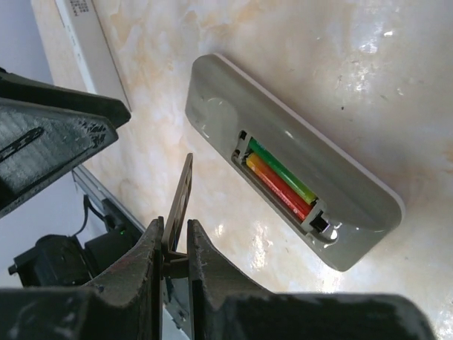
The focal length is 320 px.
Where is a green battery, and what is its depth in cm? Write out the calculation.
Position in the image: (292, 181)
Opposite edges: (249, 142), (313, 201)
Size in pixels = √((313 - 249)² + (201 - 142)²) = 87 px
Real size ≈ 4.3 cm
Distance from the camera = focal length · real size / size in pixels = 320 · 4.3 / 87 = 15.8 cm
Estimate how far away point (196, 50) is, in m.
0.205
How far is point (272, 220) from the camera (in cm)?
20.2
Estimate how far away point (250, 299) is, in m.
0.038
